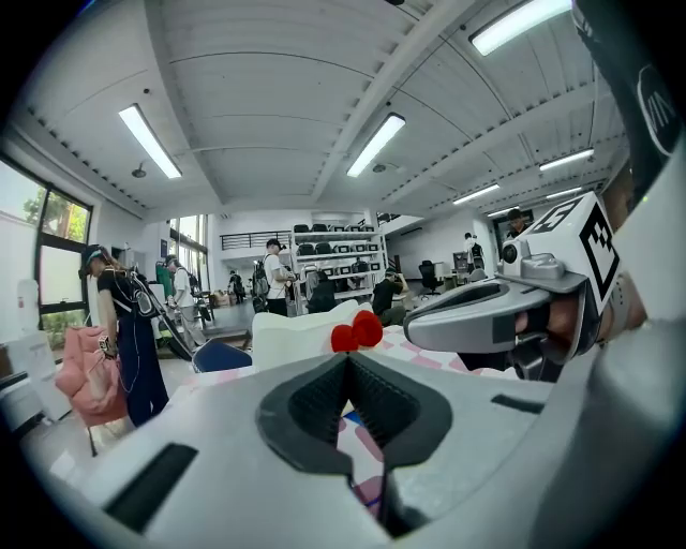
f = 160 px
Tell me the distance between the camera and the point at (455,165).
About 2.33 m from the camera.

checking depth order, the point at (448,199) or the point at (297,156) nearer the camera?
I'd say the point at (297,156).

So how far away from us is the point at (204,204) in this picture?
Approximately 2.47 m.

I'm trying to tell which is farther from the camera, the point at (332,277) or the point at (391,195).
The point at (391,195) lies farther out.

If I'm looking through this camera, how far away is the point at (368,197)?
It's about 3.98 m away.

